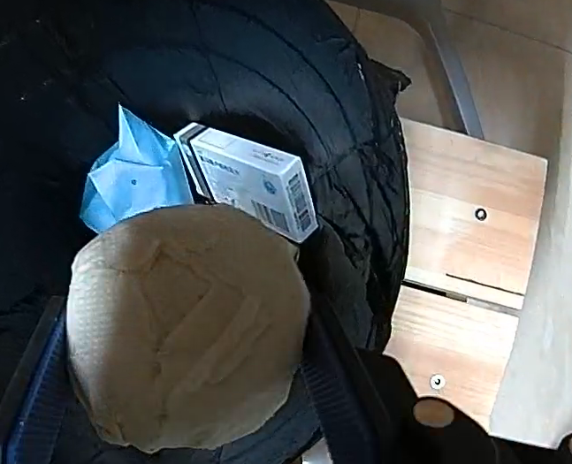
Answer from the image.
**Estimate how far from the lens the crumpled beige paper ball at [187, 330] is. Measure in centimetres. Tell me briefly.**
Close to 10.2 cm.

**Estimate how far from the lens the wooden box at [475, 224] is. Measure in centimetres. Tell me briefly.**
Close to 39.6 cm.

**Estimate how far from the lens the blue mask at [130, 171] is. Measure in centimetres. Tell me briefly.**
Close to 29.1 cm.

